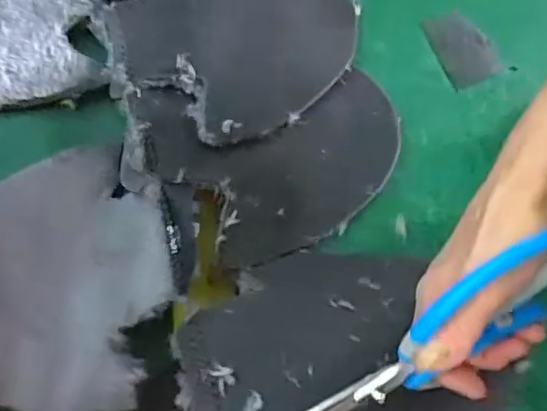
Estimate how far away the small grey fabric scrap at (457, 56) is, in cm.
49.0
